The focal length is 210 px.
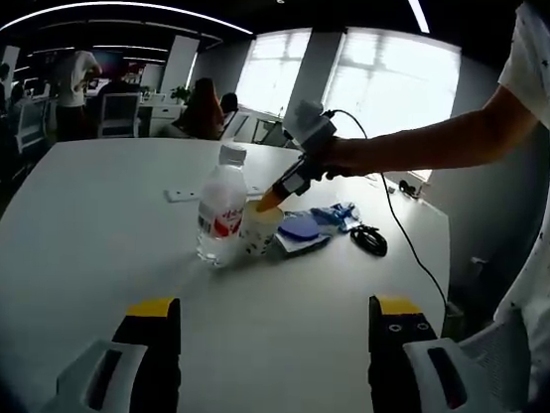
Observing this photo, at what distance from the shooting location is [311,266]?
1.208ft

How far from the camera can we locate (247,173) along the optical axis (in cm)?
72.1

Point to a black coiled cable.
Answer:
(368,239)

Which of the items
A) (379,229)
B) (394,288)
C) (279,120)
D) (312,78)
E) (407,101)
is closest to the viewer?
(394,288)

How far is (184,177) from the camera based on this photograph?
548 millimetres

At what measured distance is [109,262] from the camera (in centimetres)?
22.4

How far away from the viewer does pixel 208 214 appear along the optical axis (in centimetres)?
25.8

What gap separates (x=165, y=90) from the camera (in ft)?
14.54

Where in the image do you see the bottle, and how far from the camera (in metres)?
(221, 209), 0.252 metres

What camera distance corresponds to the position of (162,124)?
252.5cm

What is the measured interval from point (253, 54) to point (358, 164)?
479.5 cm

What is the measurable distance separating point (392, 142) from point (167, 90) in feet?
19.79

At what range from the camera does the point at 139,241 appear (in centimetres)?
28.6

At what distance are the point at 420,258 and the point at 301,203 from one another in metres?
0.42

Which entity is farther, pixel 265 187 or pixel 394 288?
pixel 265 187

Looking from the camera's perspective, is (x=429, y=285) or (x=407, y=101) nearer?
(x=429, y=285)

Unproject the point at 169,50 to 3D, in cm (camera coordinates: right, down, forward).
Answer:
(-288.6, -428.5, 397.8)

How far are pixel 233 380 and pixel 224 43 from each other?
641.5 cm

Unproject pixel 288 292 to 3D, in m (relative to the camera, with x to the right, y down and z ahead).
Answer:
(0.020, 0.130, 0.297)
